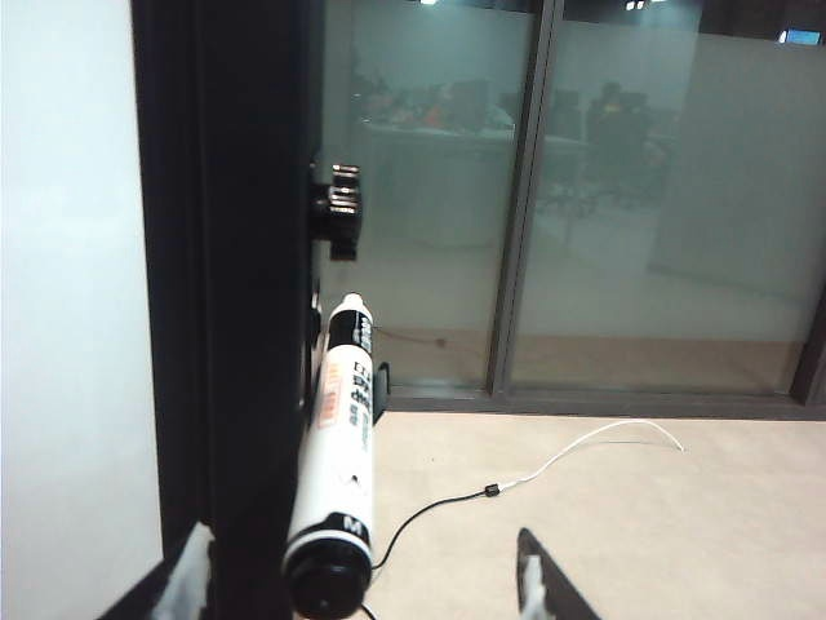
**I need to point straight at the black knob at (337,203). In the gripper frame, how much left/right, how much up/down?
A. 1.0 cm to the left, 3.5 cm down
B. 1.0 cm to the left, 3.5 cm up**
B

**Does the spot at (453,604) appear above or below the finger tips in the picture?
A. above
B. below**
B

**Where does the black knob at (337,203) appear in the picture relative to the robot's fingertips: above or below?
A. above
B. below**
A

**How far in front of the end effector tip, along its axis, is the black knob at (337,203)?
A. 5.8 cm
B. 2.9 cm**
A

